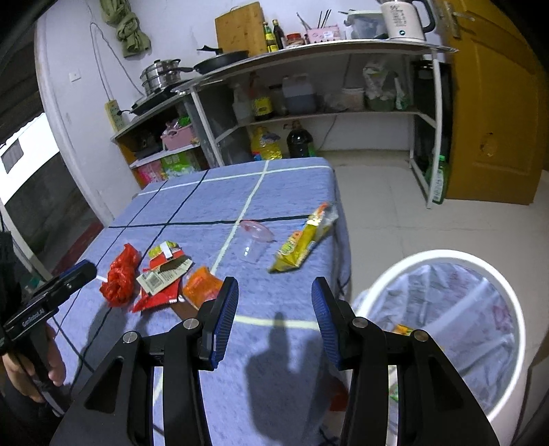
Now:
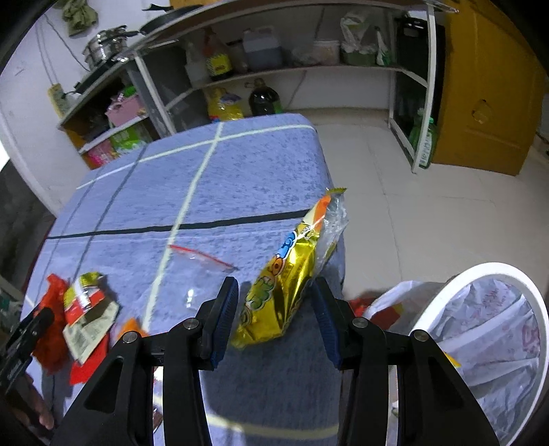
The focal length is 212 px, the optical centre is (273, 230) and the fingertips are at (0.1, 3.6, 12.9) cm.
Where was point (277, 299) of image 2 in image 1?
[296, 248]
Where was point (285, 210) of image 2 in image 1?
[306, 214]
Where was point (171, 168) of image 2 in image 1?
[231, 188]
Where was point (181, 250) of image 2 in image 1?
[241, 232]
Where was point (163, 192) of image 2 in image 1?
[226, 202]
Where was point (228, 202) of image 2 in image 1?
[272, 209]
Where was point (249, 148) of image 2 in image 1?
[286, 179]
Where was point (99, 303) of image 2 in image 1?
[179, 257]
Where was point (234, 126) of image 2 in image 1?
[276, 164]
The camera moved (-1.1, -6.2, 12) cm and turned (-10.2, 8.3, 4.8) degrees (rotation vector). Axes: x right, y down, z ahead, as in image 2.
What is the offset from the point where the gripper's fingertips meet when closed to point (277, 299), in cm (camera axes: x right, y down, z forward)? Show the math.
In image 1: (296, 248)
Lens distortion: small
With the camera's turn undone = (296, 248) rotated by (10.2, -8.3, -4.8) degrees = (265, 209)
Parallax in y = 209 - 299 = -90 px
Pixels from centre = 209 - 230 = -21 px
Depth = (focal length × move down - pixels from centre × move ahead) / parallax = (212 × (-6.2) - (-21) × 12) / (-90) = (-1314.4 - (-252)) / (-90) = -1062.4 / (-90) = 11.8 cm
Right of the camera ≈ 0.2 cm
Down from the camera ≈ 4.0 cm
From the fingertips = (right, down, depth) - fingertips = (0.2, 4.0, 11.8) - (0.1, 3.6, 12.9) = (0.1, 0.4, -1.1) cm
If I closed now, would that point be between the fingertips? yes
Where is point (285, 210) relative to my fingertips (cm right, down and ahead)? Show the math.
In image 1: (306, 214)
Lens distortion: small
With the camera's turn undone = (306, 214) rotated by (10.2, -8.3, -4.8) degrees = (272, 174)
Parallax in y = 174 - 210 = -36 px
Pixels from centre = 174 - 230 = -56 px
Depth = (focal length × move down - pixels from centre × move ahead) / parallax = (212 × (-6.2) - (-56) × 12) / (-36) = (-1314.4 - (-672)) / (-36) = -642.4 / (-36) = 17.8 cm
Right of the camera = (x - centre x) × depth / focal length = (285 - 273) × 17.8 / 212 = 1.0 cm
Down from the camera = (y - centre y) × depth / focal length = (210 - 230) × 17.8 / 212 = -1.7 cm
From the fingertips = (right, down, depth) - fingertips = (1.0, -1.7, 17.8) - (0.1, 3.6, 12.9) = (0.9, -5.3, 4.9) cm
If I closed now, would that point be between the fingertips? no
